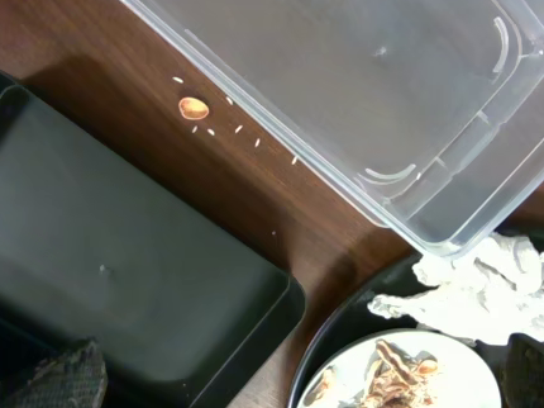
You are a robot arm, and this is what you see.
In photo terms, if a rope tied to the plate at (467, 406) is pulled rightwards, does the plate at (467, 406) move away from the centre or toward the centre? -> away from the centre
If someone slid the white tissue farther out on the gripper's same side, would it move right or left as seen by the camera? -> right
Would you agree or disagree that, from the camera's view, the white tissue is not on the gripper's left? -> agree
